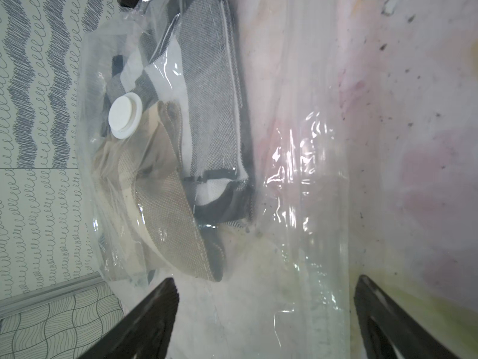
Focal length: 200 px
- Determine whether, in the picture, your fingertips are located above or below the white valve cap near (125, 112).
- In the picture, the fingertips are below the white valve cap near (125, 112).
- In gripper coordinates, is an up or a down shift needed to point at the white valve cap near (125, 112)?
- The gripper should go up.
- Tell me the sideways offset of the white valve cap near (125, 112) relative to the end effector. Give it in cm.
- Maybe 15.7 cm left.
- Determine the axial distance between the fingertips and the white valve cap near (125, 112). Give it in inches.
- Estimated 6.5 in.
